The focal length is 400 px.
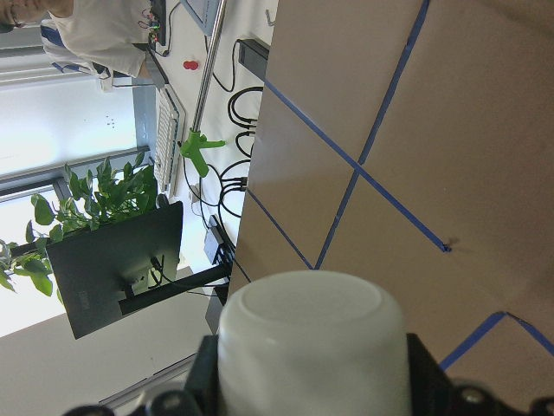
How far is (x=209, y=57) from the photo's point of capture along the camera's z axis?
0.824 meters

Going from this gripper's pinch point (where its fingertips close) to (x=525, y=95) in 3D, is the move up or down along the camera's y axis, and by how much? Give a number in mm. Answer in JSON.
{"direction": "up", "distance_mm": 155}

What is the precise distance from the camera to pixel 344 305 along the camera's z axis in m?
0.117

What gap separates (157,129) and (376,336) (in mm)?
1378

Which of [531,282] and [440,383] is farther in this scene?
[531,282]

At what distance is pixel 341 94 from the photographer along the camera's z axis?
0.533m

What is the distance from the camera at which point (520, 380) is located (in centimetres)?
43.5

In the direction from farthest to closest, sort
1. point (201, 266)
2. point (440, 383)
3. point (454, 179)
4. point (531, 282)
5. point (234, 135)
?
1. point (201, 266)
2. point (234, 135)
3. point (454, 179)
4. point (531, 282)
5. point (440, 383)

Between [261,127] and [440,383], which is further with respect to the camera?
[261,127]

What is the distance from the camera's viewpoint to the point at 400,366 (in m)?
0.116

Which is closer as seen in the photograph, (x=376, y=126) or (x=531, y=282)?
(x=531, y=282)

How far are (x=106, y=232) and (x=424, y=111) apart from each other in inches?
29.38

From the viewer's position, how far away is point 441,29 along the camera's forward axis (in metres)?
0.394

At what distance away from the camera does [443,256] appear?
1.549ft

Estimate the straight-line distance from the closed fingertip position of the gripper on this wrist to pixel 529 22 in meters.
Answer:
0.334

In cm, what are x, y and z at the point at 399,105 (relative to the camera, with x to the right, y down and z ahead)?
(13.8, -11.8, 46.1)

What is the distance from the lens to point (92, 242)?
0.912 m

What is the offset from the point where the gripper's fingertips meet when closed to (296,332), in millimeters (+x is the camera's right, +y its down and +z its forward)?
(-7, -26, -56)

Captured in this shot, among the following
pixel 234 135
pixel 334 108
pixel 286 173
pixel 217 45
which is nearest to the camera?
pixel 334 108

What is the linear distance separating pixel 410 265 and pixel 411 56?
0.832ft

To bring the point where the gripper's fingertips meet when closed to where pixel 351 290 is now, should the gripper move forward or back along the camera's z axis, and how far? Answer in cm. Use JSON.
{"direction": "back", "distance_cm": 3.4}

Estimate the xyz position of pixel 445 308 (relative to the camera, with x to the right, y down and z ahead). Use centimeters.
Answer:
(20.4, 12.4, 49.3)

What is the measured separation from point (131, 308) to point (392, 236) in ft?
2.730

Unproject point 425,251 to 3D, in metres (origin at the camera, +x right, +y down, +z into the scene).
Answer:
(0.179, 0.053, 0.492)

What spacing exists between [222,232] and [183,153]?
29.8cm

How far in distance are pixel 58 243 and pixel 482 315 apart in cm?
81.0

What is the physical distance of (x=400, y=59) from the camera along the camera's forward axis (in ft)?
1.457
